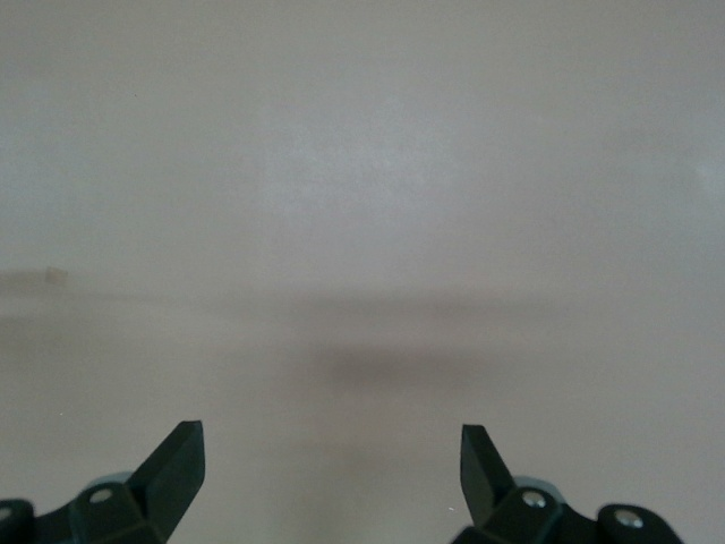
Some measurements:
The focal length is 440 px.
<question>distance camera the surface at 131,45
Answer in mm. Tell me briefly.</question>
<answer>The camera sees the surface at 131,45 at a depth of 546 millimetres.</answer>
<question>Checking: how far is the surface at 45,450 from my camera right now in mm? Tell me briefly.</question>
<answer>The surface at 45,450 has a depth from the camera of 611 millimetres.</answer>
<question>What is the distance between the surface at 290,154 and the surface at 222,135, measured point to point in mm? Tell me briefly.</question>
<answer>The 3D distance between the surface at 290,154 and the surface at 222,135 comes to 90 millimetres.</answer>
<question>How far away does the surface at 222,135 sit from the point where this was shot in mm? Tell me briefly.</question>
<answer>The surface at 222,135 appears at a camera distance of 555 millimetres.</answer>
